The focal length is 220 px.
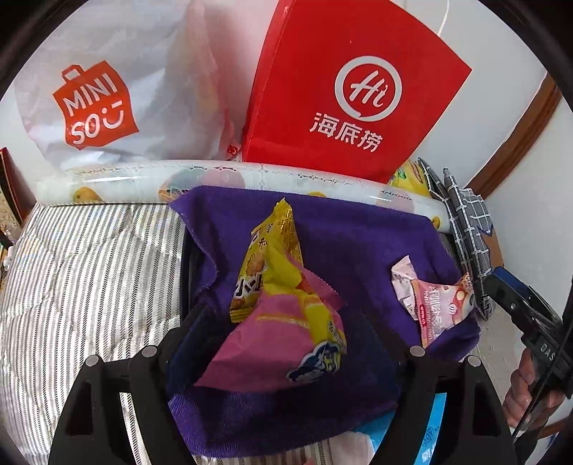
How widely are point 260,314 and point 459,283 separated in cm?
23.2

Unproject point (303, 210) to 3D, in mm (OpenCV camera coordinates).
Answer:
(21, -39, 225)

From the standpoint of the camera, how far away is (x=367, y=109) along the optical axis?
204 mm

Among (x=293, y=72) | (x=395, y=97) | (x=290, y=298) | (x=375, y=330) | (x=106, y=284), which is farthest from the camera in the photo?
(x=395, y=97)

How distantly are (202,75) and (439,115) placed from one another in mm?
289

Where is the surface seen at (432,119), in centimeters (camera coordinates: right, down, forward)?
(19.8, -17.2, 20.4)

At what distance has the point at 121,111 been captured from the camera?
0.410 ft

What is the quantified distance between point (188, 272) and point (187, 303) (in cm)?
2.3

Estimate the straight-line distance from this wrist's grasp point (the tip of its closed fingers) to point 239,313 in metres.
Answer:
0.036

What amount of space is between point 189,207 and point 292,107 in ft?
0.495

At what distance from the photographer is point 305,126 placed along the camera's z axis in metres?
0.223

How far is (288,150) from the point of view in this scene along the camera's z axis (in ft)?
0.815

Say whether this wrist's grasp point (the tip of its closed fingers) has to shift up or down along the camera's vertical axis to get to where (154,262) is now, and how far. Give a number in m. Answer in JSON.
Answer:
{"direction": "up", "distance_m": 0.023}

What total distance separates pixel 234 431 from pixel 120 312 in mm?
124

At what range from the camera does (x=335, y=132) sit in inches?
9.12

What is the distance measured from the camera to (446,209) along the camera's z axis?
33.5cm

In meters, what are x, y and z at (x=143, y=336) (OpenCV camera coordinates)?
(-0.107, 0.067, 0.134)

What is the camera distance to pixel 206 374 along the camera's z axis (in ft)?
0.280

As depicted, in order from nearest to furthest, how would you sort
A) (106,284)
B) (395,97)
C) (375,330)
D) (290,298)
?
1. (375,330)
2. (290,298)
3. (106,284)
4. (395,97)

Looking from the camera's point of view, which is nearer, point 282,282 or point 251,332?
point 251,332

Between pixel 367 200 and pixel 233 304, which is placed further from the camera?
pixel 367 200

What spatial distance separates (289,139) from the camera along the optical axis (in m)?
0.236

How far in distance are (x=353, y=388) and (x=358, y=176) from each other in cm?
26.3

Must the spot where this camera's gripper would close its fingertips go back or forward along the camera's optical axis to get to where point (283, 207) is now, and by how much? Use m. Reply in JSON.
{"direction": "forward", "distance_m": 0.021}

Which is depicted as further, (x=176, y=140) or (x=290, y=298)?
(x=176, y=140)

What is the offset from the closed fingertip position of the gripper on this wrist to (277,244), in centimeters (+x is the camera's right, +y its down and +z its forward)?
(-0.3, -3.8, 0.5)

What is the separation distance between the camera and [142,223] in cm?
18.6
